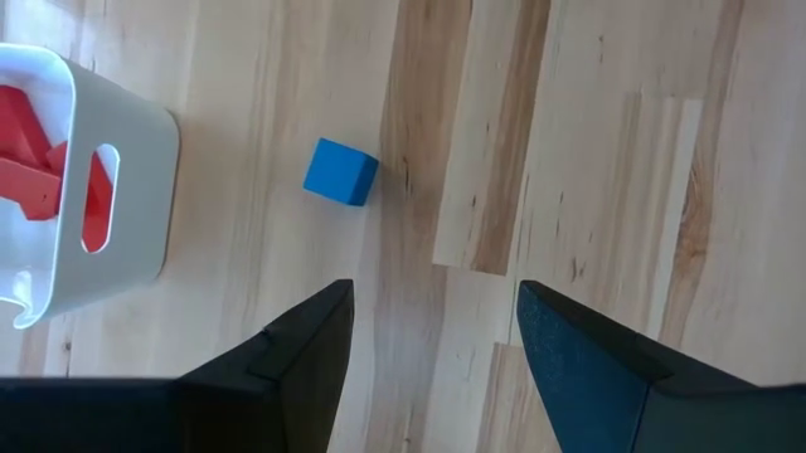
<question>Calculate the end-effector-frame translation, excluding approach, that aligns the gripper with the small blue cube.</question>
<answer>left: 4.5 centimetres, then up: 1.0 centimetres</answer>
<question>Relative to where the hand is now, is the red block seen at column 29, row 183 left or right?</question>
<answer>left</answer>
<question>From the tips of the fingers, how far forward along the approach axis is the red block seen at column 29, row 183?</question>
<answer>~15.1 centimetres</answer>
